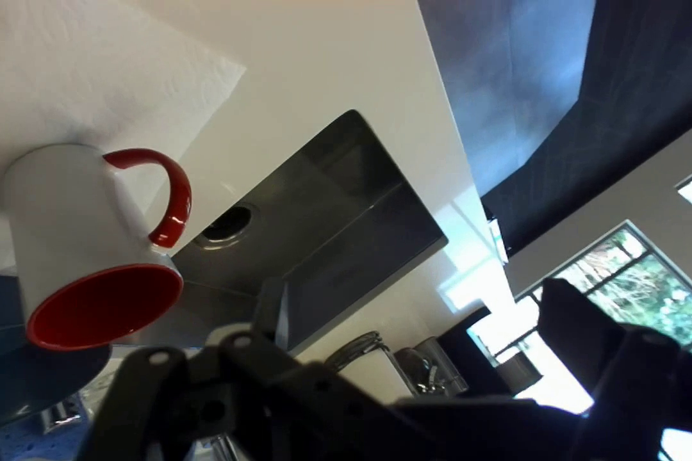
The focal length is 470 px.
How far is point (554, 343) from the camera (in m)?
0.146
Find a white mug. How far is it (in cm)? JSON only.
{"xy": [122, 295], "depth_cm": 30.8}
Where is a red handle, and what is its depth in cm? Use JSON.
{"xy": [127, 157], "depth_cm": 30.6}
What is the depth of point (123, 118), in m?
0.307
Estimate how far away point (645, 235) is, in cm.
392.0
